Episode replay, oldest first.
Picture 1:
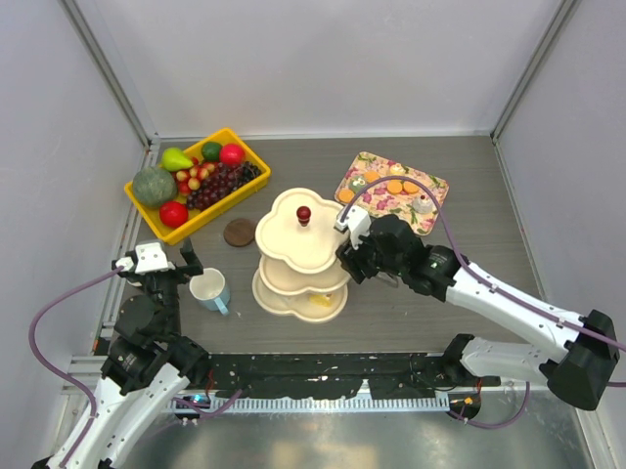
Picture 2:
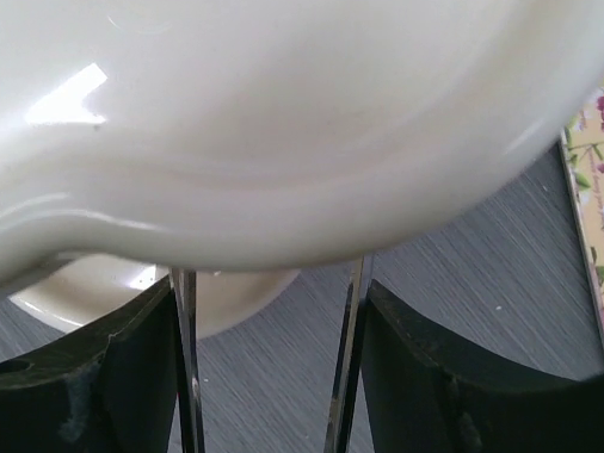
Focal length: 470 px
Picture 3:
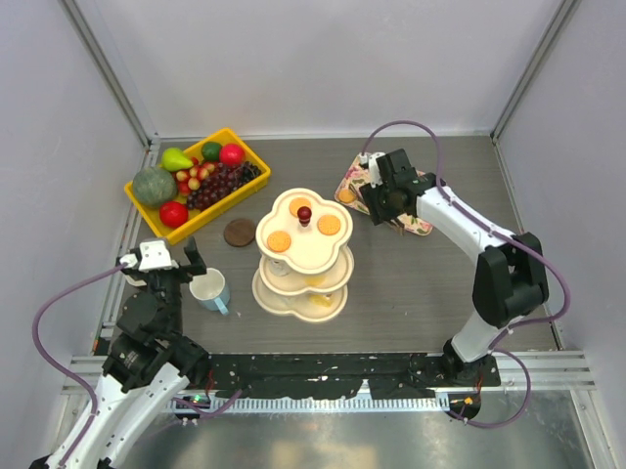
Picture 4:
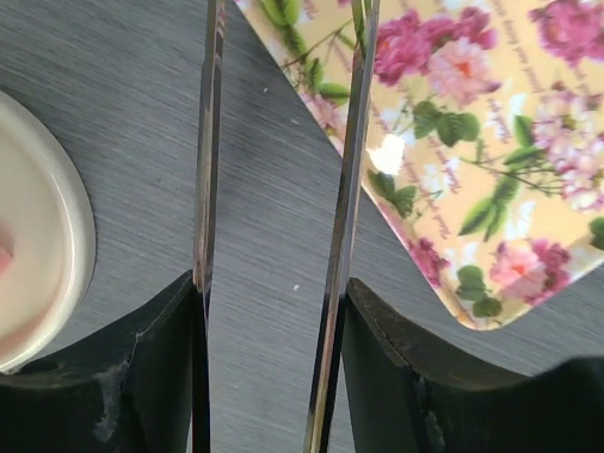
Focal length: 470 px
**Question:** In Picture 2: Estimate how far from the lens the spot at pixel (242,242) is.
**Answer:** around 18.5 centimetres

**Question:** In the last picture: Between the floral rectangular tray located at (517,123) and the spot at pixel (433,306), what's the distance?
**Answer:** around 11.1 centimetres

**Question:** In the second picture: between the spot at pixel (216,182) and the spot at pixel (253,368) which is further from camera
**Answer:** the spot at pixel (253,368)

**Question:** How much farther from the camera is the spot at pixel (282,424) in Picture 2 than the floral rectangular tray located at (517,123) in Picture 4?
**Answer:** 5.7 centimetres

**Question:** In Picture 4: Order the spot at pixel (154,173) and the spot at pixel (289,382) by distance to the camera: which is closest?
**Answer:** the spot at pixel (154,173)

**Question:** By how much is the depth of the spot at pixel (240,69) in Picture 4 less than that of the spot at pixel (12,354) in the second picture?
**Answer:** 5.5 centimetres

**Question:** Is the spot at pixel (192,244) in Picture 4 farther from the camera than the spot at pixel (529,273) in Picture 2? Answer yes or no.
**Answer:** no

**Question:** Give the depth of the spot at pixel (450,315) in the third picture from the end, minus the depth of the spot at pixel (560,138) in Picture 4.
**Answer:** 7.0 centimetres

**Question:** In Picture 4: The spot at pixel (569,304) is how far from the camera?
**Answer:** around 28.7 centimetres

